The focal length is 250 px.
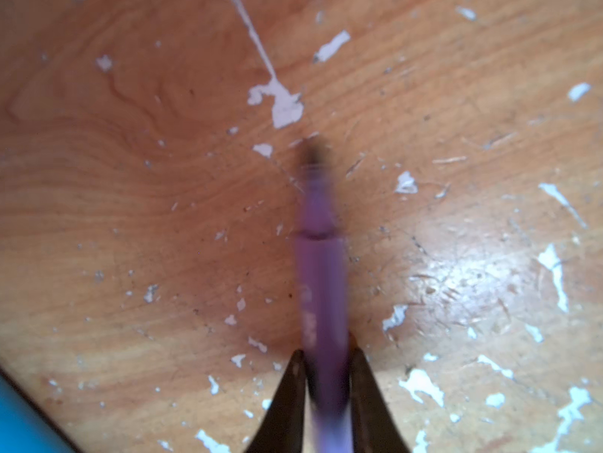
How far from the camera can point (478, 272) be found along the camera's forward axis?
3.13 inches

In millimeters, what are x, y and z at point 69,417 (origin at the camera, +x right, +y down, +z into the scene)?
(-109, 84, 134)

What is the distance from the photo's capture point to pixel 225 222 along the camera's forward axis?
0.298ft

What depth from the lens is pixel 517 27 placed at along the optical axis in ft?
0.198

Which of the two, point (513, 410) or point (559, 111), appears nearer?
point (559, 111)

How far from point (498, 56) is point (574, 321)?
0.274 feet

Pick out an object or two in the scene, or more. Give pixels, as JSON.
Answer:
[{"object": "purple pen", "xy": [321, 275]}]

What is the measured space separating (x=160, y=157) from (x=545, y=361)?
0.488 ft

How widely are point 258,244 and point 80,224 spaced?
68mm

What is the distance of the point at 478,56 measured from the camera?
6.4 centimetres

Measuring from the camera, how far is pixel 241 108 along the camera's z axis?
0.080m

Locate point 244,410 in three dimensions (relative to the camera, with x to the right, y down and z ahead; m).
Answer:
(-0.024, 0.073, 0.114)

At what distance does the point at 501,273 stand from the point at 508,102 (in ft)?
0.163

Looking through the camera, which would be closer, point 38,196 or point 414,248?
point 414,248

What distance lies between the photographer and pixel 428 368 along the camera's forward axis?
92mm

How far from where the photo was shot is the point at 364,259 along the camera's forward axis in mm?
86

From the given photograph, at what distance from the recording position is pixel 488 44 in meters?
0.063
